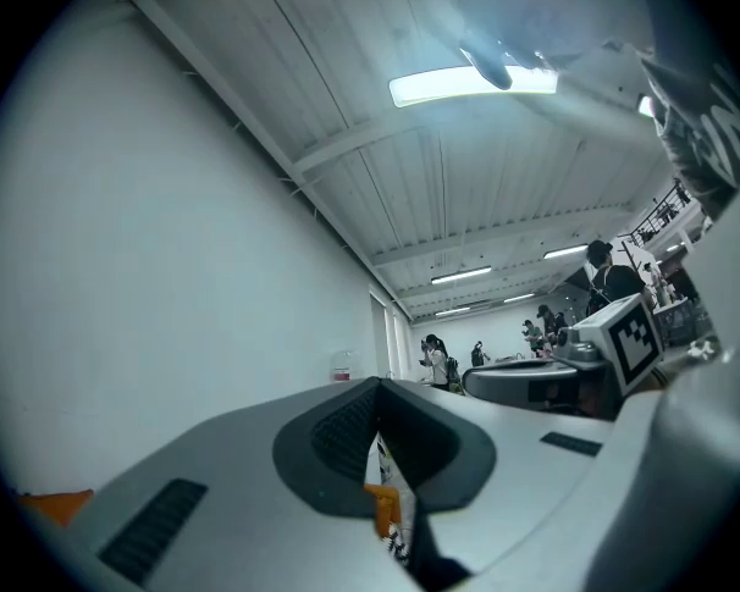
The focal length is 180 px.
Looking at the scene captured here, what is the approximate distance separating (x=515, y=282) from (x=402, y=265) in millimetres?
3631

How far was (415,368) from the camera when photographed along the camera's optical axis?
494.0 centimetres

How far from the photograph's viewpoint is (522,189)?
1.719 meters

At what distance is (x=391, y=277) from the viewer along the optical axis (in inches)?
147.59

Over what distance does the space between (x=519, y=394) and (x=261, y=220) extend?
149.0 cm

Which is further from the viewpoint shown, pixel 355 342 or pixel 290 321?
pixel 355 342

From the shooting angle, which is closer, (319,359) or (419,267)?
(319,359)

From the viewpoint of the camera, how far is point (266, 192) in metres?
1.200

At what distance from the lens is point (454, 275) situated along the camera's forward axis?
10.499 feet

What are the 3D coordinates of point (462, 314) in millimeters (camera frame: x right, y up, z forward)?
(2730, -557, 5113)

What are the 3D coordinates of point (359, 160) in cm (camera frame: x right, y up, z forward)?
(-10.0, 123.7, 144.8)

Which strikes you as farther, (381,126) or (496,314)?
(496,314)

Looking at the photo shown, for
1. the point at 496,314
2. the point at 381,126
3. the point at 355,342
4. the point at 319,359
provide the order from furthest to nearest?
the point at 496,314, the point at 355,342, the point at 319,359, the point at 381,126

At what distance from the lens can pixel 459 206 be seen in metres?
2.055

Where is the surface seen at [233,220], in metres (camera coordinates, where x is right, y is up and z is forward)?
(-0.822, 0.450, 0.919)

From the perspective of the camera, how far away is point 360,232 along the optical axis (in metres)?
2.417

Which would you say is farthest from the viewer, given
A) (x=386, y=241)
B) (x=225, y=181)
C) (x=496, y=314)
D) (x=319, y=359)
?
(x=496, y=314)

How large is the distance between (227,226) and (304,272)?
29.18 inches

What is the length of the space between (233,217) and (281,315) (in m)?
0.700

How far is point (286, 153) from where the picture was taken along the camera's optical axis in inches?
45.62

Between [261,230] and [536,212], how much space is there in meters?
3.521

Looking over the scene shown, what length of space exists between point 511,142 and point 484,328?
4.859m

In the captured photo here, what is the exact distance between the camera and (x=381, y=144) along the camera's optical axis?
131.2cm
